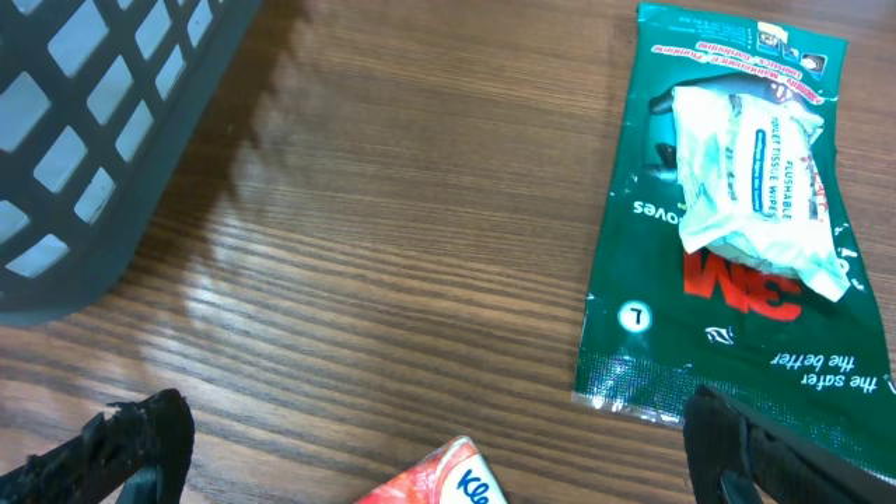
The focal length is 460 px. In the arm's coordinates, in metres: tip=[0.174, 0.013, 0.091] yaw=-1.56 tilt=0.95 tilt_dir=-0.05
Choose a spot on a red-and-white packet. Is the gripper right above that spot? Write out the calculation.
Red-and-white packet: at (450, 480)
Where the gripper would land: (423, 453)
Gap right in the picture ~ 0.010 m
Gap up in the picture ~ -0.010 m
Picture right, in the arm's axes = (cos(yaw), sin(yaw)) = (cos(-1.56), sin(-1.56)) = (0.011, -1.000)
Picture up, in the arm's axes = (-sin(yaw), cos(yaw)) = (1.000, 0.011)
Move = gap right * picture right + gap up * picture up = 0.010 * (0.011, -1.000) + (-0.010) * (1.000, 0.011) = (-0.010, -0.010) m
New position = tip + move = (0.174, 0.013) + (-0.010, -0.010) = (0.164, 0.003) m
Distance to move = sqrt((-0.010)**2 + (-0.010)**2) = 0.014 m
Lined up (within 0.02 m)? 0.014 < 0.02, so yes
